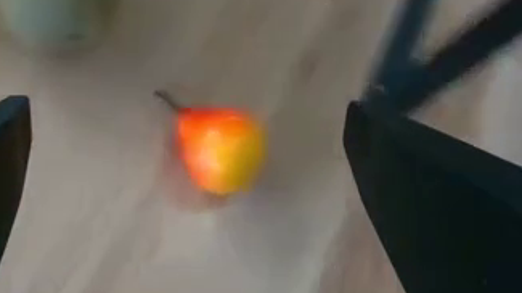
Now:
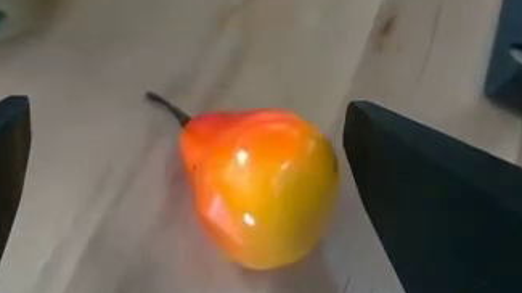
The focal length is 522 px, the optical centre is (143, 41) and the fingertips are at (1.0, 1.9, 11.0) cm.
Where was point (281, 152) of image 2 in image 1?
[236, 132]
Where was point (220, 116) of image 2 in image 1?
[200, 109]
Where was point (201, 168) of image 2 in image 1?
[187, 138]
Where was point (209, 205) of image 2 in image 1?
[192, 158]
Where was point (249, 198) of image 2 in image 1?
[215, 157]
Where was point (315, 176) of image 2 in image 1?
[254, 147]
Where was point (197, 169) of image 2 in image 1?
[184, 138]
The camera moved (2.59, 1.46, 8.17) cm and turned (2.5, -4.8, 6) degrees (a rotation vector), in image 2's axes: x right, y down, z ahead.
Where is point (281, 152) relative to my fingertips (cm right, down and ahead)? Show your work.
Same point in image 1: (236, 132)
Lens distortion: small
Without the rotation = (236, 132) rotated by (-2.5, 4.8, -6) degrees = (293, 145)
Parallax in x = 293 − 281 = 12 px
Pixels from centre = 293 − 143 = 150 px
Depth = (focal length × move right − pixels from centre × move ahead) ÷ parallax = (522 × 2.59 − 150 × 8.17) ÷ 12 = (1351.98 − 1225.5) ÷ 12 = 126.48 ÷ 12 = 10.5 cm
Right of the camera = (x − centre x) × depth ÷ focal length = (281 − 143) × 10.5 ÷ 522 = 2.8 cm
Down from the camera = (y − centre y) × depth ÷ focal length = (152 − 41) × 10.5 ÷ 522 = 2.2 cm
Offset = (right, down, depth) − fingertips = (2.8, 2.2, 10.5) − (1.0, 1.9, 11.0) = (1.8, 0.3, -0.5) cm
Between the fingers? yes
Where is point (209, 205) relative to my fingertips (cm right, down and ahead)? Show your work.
Same point in image 1: (192, 158)
Lens distortion: small
Without the rotation = (192, 158) rotated by (-2.5, 4.8, -6) degrees = (251, 176)
Parallax in x = 251 − 209 = 42 px
Pixels from centre = 251 − 143 = 108 px
Depth = (focal length × move right − pixels from centre × move ahead) ÷ parallax = (522 × 2.59 − 108 × 8.17) ÷ 42 = (1351.98 − 882.36) ÷ 42 = 469.62 ÷ 42 = 11.2 cm
Right of the camera = (x − centre x) × depth ÷ focal length = (209 − 143) × 11.2 ÷ 522 = 1.4 cm
Down from the camera = (y − centre y) × depth ÷ focal length = (205 − 41) × 11.2 ÷ 522 = 3.5 cm
Offset = (right, down, depth) − fingertips = (1.4, 3.5, 11.2) − (1.0, 1.9, 11.0) = (0.4, 1.6, 0.2) cm
Between the fingers? maybe
